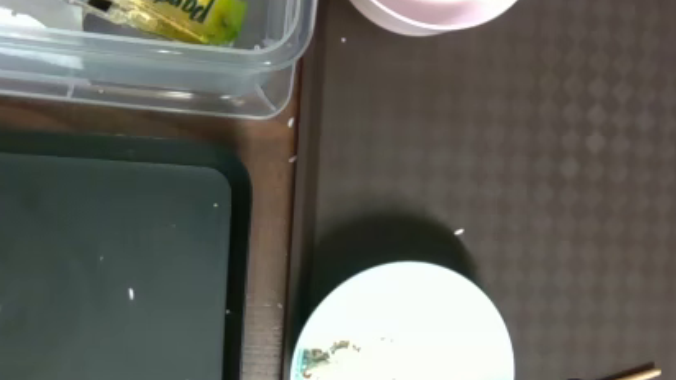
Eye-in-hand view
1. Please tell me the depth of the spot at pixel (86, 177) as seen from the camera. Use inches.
The spot at pixel (86, 177) sits about 11.4 inches away.
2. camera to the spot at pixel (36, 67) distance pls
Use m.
0.267 meters or so.
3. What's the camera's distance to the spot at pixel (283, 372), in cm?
The camera is 30.2 centimeters from the spot at pixel (283, 372).
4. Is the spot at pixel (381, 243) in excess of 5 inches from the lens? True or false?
true
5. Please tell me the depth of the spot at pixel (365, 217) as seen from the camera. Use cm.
I'd estimate 31.9 centimeters.
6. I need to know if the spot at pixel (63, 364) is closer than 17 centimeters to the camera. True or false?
false
